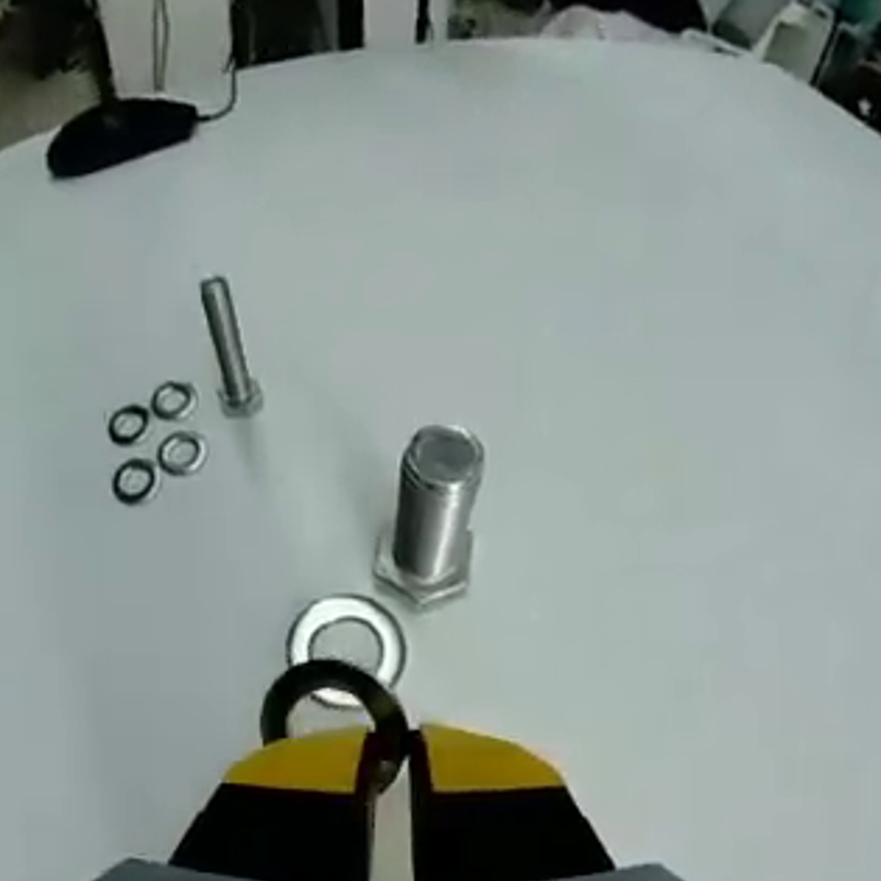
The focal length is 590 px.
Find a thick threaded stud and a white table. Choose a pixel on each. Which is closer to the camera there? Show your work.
Thick threaded stud: pixel (429, 507), depth ≈ 14.2 cm
White table: pixel (778, 359), depth ≈ 25.3 cm
Comparison: 14.2 < 25.3
Closer: thick threaded stud
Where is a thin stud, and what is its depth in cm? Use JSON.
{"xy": [230, 345], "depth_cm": 19.6}
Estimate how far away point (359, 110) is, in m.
0.379
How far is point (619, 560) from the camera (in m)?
0.194
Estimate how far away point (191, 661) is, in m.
0.173
